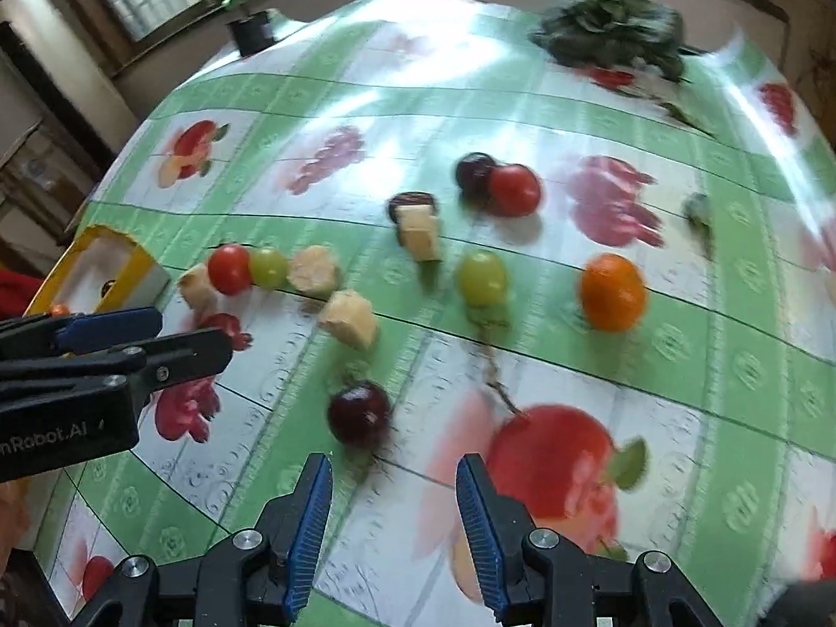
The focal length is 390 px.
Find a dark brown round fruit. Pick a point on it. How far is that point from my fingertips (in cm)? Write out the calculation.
Where the fingertips would meet: pixel (391, 473), depth ~ 12.9 cm
Dark brown round fruit: pixel (361, 410), depth ~ 16.1 cm
Forward = object depth - fingertip depth = 16.1 - 12.9 = 3.2 cm
Right of the fingertips ~ -1.2 cm
Down from the fingertips ~ -1.9 cm
Distance = sqrt(forward**2 + right**2 + down**2) = sqrt(3.2**2 + (-1.2)**2 + (-1.9)**2) = 3.9 cm
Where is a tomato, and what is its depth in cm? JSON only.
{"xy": [228, 262], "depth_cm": 22.1}
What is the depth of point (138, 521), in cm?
18.9
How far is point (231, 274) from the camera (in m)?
0.222
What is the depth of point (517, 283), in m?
0.189
